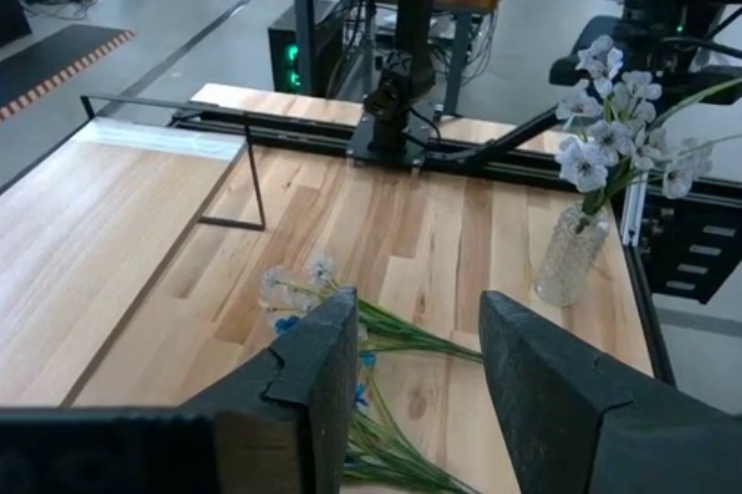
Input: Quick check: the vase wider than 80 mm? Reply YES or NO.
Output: NO
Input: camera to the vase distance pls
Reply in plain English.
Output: The vase is at a depth of 511 mm.
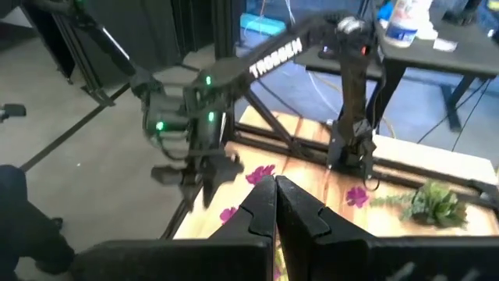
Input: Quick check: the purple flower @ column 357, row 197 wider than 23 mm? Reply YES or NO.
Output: YES
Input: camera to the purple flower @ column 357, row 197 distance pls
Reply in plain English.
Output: The purple flower @ column 357, row 197 is at a depth of 646 mm.
